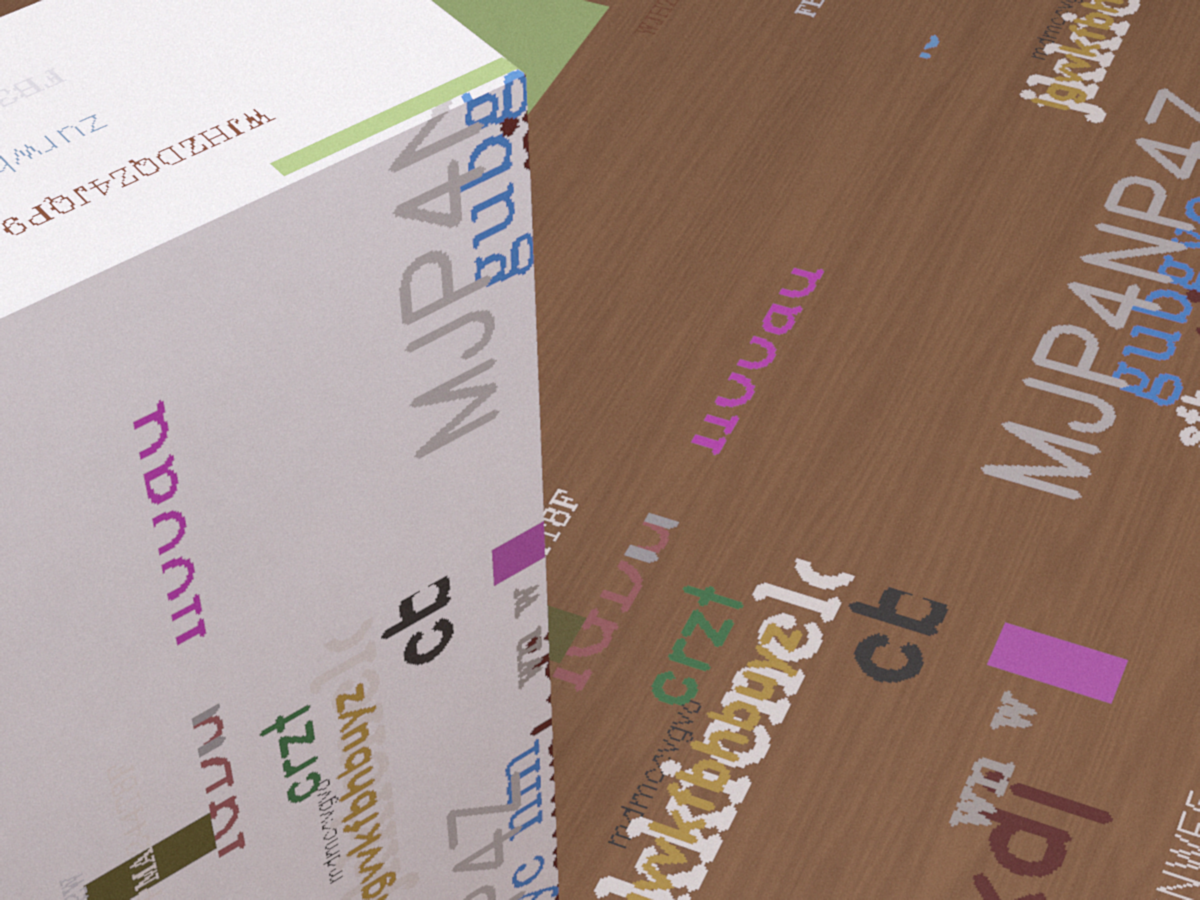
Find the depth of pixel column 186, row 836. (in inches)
The estimated depth of pixel column 186, row 836 from the camera is 15.1 inches.
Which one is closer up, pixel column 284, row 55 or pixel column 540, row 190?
Of pixel column 284, row 55 and pixel column 540, row 190, nearest the camera position is pixel column 284, row 55.
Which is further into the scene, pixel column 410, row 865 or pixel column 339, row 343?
Measured from the camera, the farther of pixel column 410, row 865 and pixel column 339, row 343 is pixel column 410, row 865.
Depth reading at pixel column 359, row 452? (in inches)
From the look of it, pixel column 359, row 452 is 14.1 inches from the camera.
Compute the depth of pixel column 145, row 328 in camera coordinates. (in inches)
Measured from the camera, pixel column 145, row 328 is 12.5 inches away.
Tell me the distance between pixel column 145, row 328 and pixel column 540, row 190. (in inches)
Pixel column 145, row 328 and pixel column 540, row 190 sit about 18.3 inches from each other.
